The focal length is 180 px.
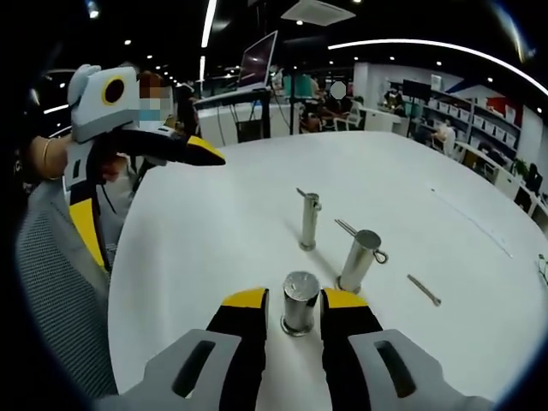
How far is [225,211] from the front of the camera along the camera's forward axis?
0.246 meters

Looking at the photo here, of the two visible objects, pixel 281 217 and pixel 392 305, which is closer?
pixel 392 305

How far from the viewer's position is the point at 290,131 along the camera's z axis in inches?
72.16

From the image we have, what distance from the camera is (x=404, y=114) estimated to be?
2.998 metres

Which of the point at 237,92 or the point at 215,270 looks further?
the point at 237,92

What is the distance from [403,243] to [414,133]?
4.464 meters

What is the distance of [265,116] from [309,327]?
2.769 ft

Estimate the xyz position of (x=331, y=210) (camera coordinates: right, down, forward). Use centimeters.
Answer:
(6.4, 0.2, 24.6)

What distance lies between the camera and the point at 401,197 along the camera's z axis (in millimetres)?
276

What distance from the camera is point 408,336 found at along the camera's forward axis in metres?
0.098

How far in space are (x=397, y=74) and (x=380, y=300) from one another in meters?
6.214

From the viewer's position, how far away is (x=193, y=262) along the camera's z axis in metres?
0.171

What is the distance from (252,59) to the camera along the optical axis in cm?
57.4

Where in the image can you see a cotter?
(346, 228)

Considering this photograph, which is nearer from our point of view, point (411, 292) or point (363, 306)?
point (363, 306)

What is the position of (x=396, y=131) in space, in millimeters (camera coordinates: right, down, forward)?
(2346, -1626, 3029)

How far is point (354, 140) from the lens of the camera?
0.575 metres

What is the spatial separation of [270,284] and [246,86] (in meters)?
0.792
